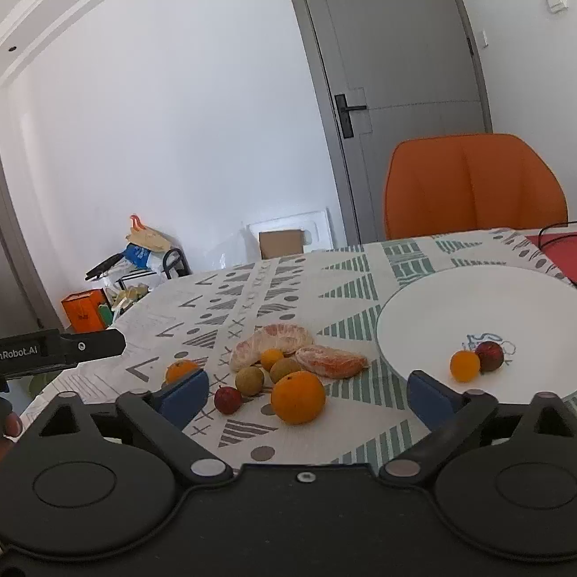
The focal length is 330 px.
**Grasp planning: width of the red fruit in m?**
0.025 m

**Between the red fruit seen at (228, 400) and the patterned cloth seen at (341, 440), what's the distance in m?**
0.104 m

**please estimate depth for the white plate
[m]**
0.248 m

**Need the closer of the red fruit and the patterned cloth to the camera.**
the patterned cloth

